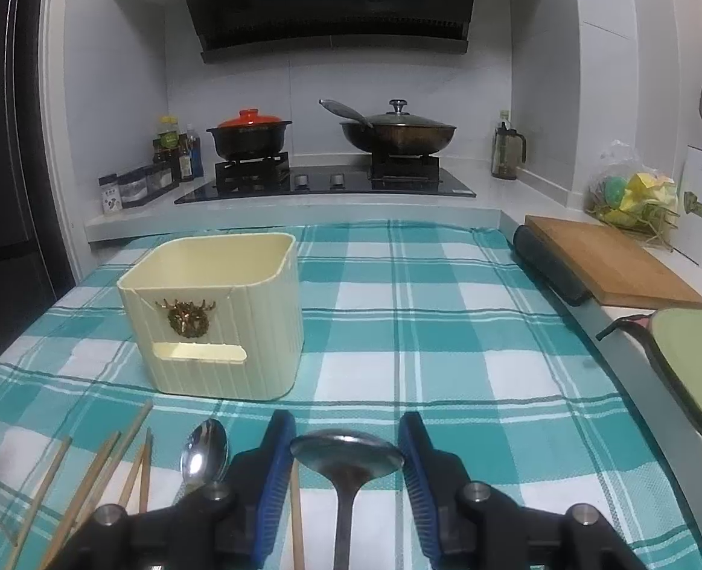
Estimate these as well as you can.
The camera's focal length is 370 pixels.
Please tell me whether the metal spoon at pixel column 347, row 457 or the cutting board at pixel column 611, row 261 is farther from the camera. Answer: cutting board
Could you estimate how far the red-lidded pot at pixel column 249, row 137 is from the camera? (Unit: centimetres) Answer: 92.4
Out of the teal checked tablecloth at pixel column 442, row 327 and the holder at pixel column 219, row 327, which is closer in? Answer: holder
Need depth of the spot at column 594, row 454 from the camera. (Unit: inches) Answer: 9.9
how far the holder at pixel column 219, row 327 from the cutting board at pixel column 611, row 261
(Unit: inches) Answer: 20.2
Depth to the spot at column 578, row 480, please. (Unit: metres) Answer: 0.230
